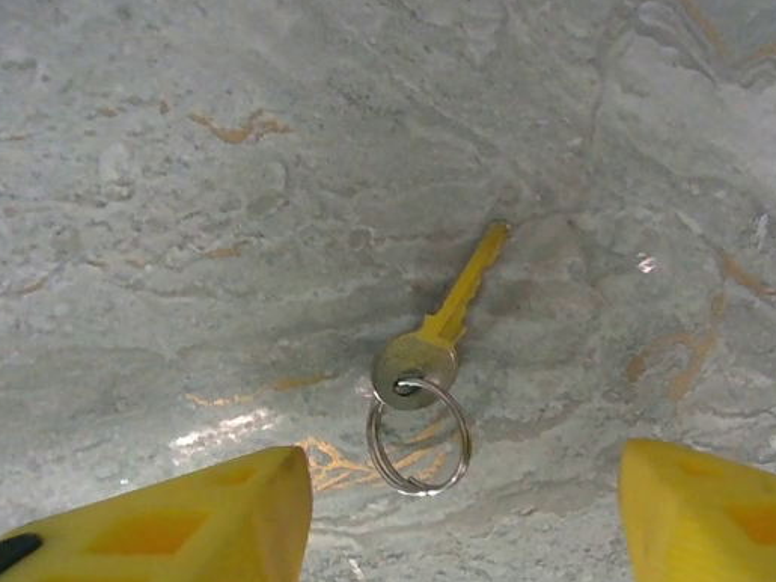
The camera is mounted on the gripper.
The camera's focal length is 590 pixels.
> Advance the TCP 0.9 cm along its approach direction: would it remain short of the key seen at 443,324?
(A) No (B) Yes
B
